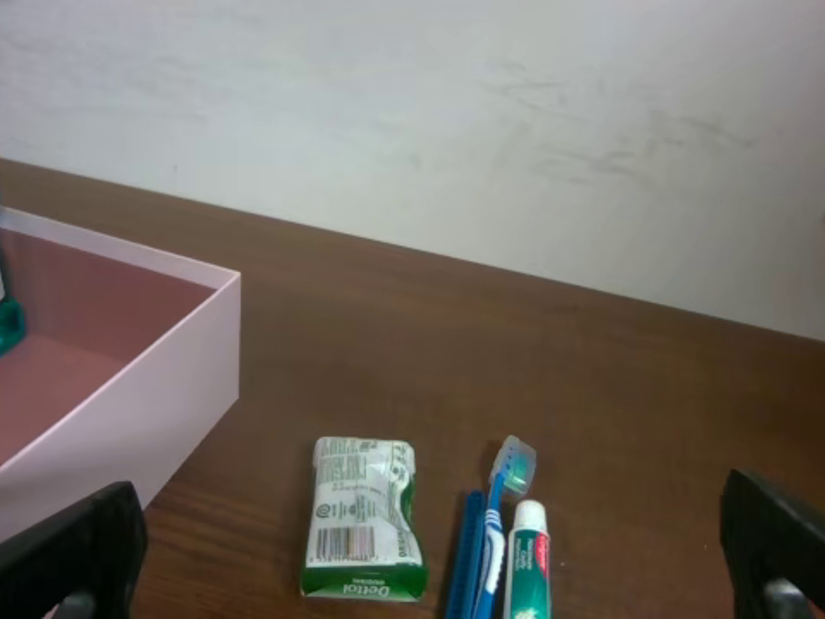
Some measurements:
If I want the jaws centered on the green soap packet vertically in the wrist view, how far up or down do I go?
(a) up 130 mm
(b) down 130 mm

(b)

With respect to the gripper, is the toothbrush @ (x=516, y=458) located on the left or on the right?
(a) left
(b) right

(b)

Sideways, where's the green soap packet compared to the fingertips?
(a) left 20 mm
(b) right 20 mm

(a)

Advance the TCP 70 mm along its approach direction: would it remain short of the green soap packet?
(a) Yes
(b) No

(a)

